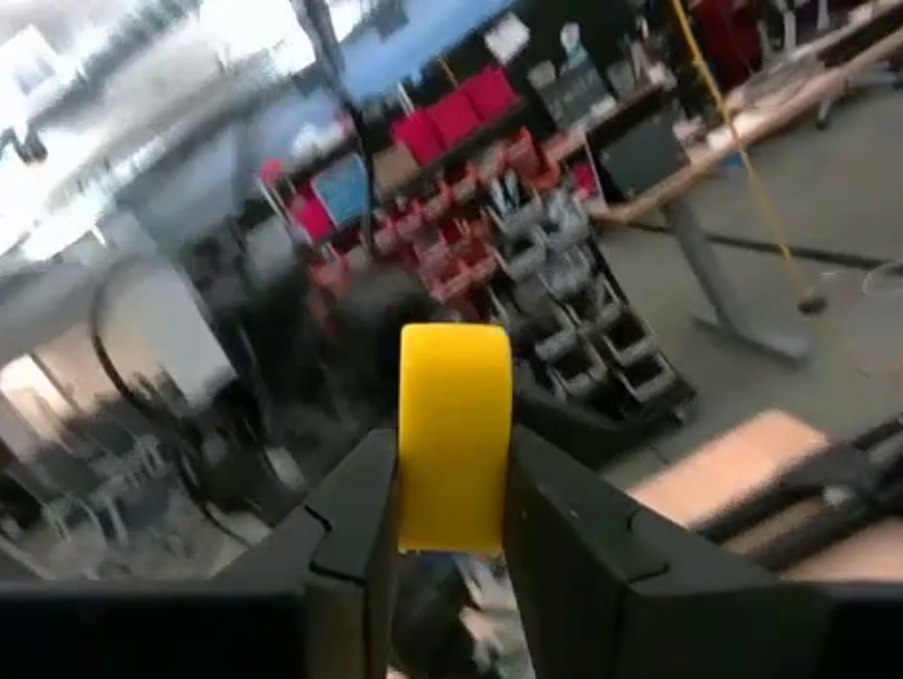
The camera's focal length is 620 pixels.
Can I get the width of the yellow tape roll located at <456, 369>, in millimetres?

17 millimetres

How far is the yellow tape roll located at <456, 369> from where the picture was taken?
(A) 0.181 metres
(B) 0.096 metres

B

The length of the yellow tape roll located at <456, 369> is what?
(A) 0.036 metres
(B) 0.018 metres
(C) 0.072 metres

A

